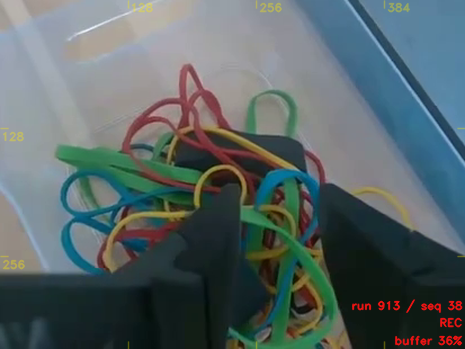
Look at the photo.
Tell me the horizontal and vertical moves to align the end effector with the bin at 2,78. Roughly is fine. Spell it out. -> left: fourteen centimetres / up: two centimetres
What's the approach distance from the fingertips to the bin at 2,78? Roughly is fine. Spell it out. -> ten centimetres
